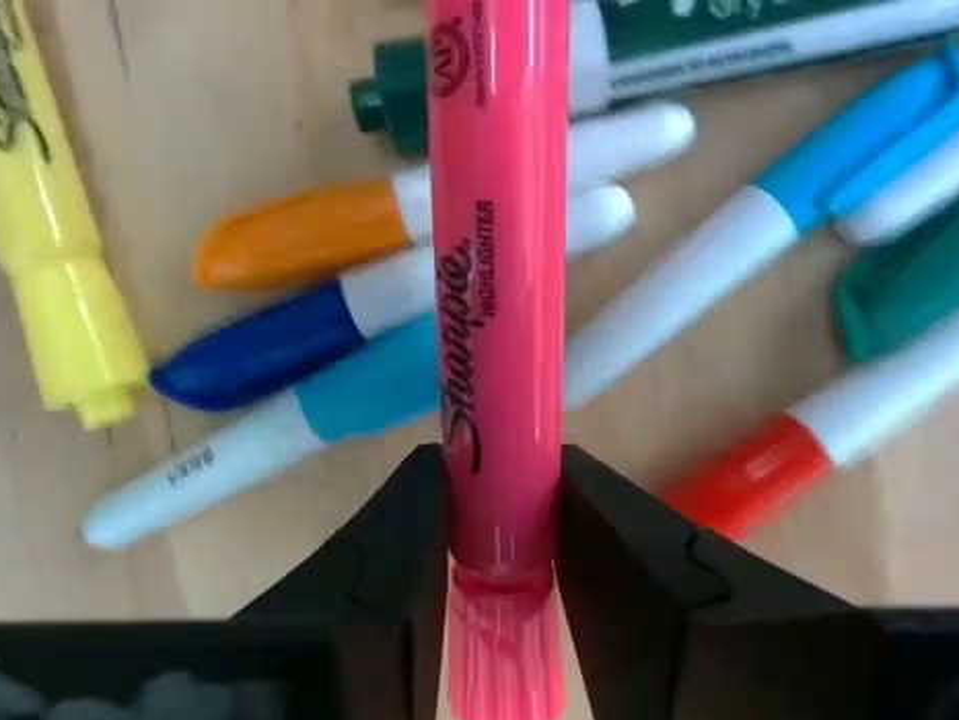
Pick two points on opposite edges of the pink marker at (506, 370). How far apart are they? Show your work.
Actual size ≈ 1.7 cm
Endpoints: (439, 370), (562, 370)
Size in pixels = 562 − 439 = 123 px
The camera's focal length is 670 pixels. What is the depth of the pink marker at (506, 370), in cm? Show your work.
Depth = focal length × actual size / size in pixels = 670 × 1.7 / 123 = 9.3 cm
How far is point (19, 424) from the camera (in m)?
0.131
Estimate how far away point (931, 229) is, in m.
0.108
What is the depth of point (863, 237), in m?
0.110
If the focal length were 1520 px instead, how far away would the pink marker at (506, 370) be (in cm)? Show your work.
Depth = focal length × actual size / size in pixels = 1520 × 1.7 / 123 = 21.0 cm
